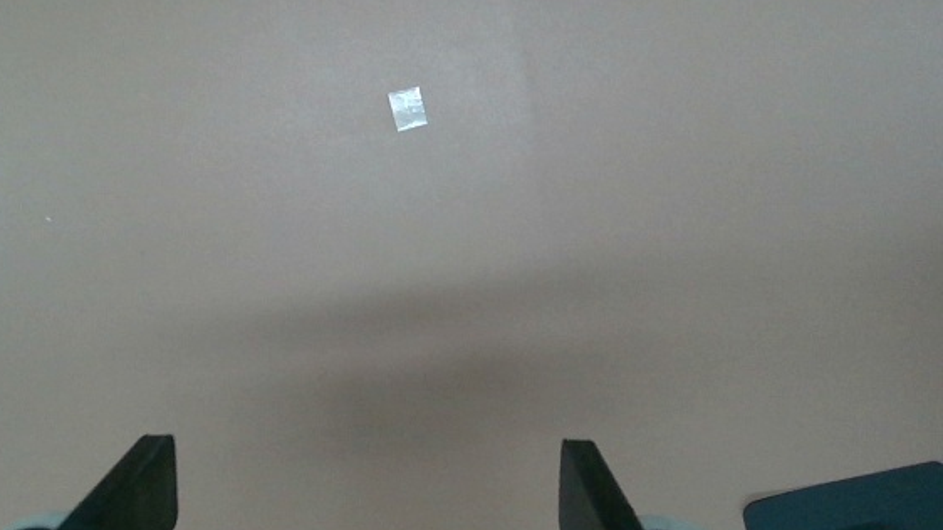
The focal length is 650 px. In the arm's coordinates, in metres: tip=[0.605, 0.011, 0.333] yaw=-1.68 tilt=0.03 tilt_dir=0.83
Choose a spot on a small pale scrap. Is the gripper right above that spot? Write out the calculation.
Small pale scrap: at (408, 106)
Spot straight below the gripper: (409, 257)
Gap right in the image ≈ 0.001 m
Gap up in the image ≈ 0.115 m
Image right, in the arm's axes = (cos(yaw), sin(yaw)) = (cos(-1.68), sin(-1.68)) = (-0.109, -0.994)
Image up, in the arm's axes = (-sin(yaw), cos(yaw)) = (0.994, -0.109)
Move = gap right * image right + gap up * image up = 0.001 * (-0.109, -0.994) + 0.115 * (0.994, -0.109) = (0.114, -0.014) m
Goal = tip + move = (0.605, 0.011) + (0.114, -0.014) = (0.719, -0.003) m
Length of the move = sqrt(0.114^2 + (-0.014)^2) = 0.115 m
Lined up (within 0.02 m)? 0.115 >= 0.02, so no
